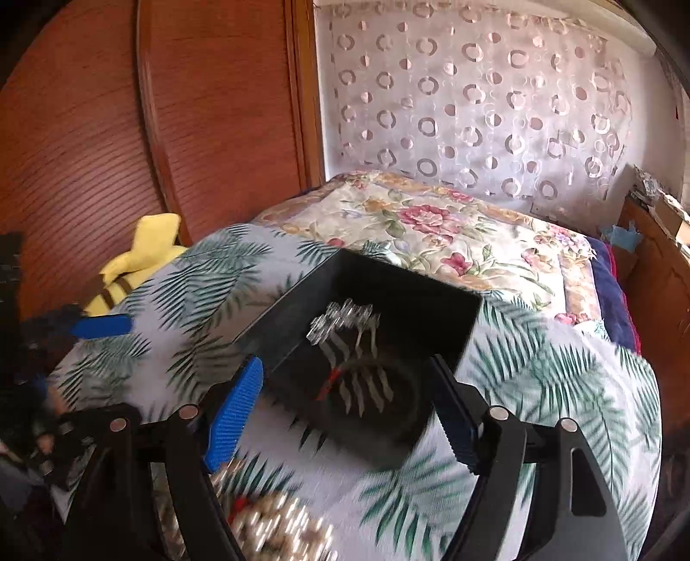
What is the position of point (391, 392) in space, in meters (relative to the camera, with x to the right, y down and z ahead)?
(0.035, 0.074, 0.183)

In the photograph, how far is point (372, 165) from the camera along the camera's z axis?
1.99m

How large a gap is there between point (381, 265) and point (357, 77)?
6.869 feet

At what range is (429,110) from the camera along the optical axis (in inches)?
58.40

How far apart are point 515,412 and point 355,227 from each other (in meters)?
0.85

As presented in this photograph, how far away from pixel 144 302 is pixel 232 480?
266 millimetres

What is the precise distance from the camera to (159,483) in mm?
125

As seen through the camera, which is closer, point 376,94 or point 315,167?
point 315,167

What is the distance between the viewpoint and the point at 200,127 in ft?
2.27

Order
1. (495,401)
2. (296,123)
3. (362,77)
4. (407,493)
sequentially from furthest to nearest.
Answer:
(362,77) → (296,123) → (495,401) → (407,493)

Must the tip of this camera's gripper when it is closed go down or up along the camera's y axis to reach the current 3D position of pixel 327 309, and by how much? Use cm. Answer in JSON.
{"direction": "up", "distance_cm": 2.1}

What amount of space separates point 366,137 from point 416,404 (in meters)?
2.13

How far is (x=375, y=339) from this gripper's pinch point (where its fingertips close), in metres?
0.09

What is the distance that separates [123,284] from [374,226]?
81.7cm

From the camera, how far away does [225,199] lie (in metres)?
0.92

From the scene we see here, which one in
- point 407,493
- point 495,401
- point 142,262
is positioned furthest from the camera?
point 142,262

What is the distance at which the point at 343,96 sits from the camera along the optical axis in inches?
67.08

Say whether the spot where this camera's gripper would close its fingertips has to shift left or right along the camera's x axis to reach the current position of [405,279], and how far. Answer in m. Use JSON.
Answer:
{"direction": "right", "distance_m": 0.048}

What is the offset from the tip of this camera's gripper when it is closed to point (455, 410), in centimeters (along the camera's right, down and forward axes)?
(3.7, 0.4, -5.1)

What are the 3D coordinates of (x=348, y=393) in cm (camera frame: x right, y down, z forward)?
(0.4, 7.5, 18.6)

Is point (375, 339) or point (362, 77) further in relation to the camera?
point (362, 77)

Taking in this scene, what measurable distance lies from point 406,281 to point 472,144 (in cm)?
184.2

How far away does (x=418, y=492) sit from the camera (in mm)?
128

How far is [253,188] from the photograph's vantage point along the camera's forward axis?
40.30 inches

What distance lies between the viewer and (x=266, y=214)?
962 mm

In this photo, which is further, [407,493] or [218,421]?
[407,493]

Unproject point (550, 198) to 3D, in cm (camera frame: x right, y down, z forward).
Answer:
(146.2, -65.7, 136.9)
